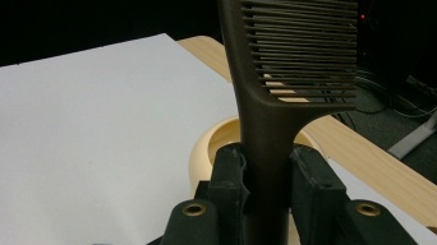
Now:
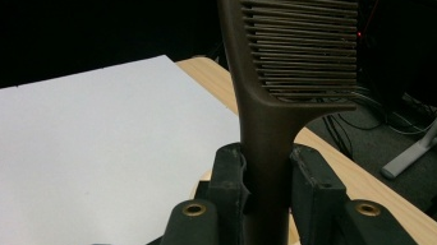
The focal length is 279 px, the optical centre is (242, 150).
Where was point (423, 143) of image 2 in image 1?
[428, 125]
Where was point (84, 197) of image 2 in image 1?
[88, 166]
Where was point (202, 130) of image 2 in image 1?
[204, 103]
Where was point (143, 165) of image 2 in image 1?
[146, 136]
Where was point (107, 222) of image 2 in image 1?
[112, 189]
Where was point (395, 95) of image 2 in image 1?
[399, 77]
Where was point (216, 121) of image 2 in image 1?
[218, 95]
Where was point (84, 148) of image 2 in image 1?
[87, 121]
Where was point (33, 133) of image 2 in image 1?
[36, 108]
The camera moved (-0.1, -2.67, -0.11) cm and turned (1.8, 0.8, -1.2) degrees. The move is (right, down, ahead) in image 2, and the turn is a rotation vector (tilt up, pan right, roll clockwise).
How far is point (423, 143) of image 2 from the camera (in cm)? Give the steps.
In image 1: (428, 125)
Lens distortion: small
With the camera's turn undone = (428, 125) rotated by (-1.8, -0.8, 1.2) degrees = (422, 138)
Parallax in y = 138 − 143 = -5 px, too small to triangulate
Depth ≈ 144.6 cm
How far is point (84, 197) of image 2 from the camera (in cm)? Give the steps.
In image 1: (88, 166)
Lens distortion: small
With the camera's turn undone = (88, 166) rotated by (-1.8, -0.8, 1.2) degrees = (82, 172)
Parallax in y = 172 − 197 = -25 px
Pixels from centre = 172 − 150 = 22 px
Depth = (focal length × move down − pixels from centre × move ahead) ÷ parallax = (279 × (-2.67) − 22 × (-0.11)) ÷ (-25) = (-744.93 − (-2.42)) ÷ (-25) = -742.51 ÷ (-25) = 29.7 cm
